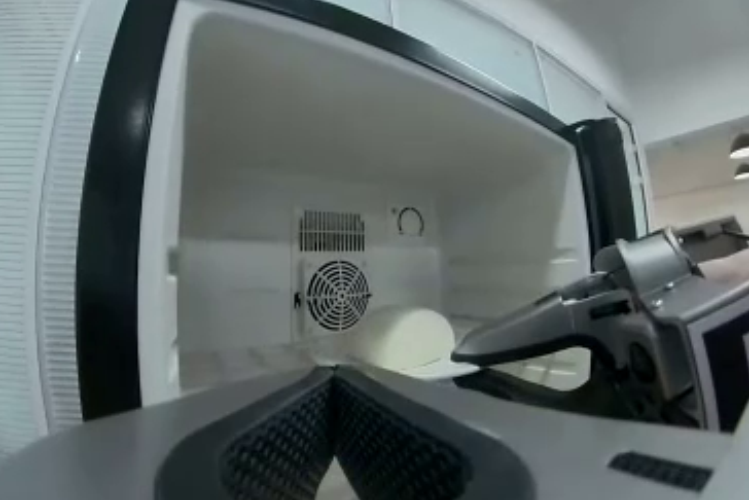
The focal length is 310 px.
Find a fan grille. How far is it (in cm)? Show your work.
Location: (340, 289)
Edge pixels: (338, 260), (338, 330)
Size in the image = 330 - 260 = 70 px
Physical size ≈ 8.0 cm
Distance from the camera = focal length * physical size / size in the image = 310 * 8.0 / 70 = 35.4 cm
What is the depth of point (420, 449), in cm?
6.5
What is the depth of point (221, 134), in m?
0.219
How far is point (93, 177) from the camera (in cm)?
9.2
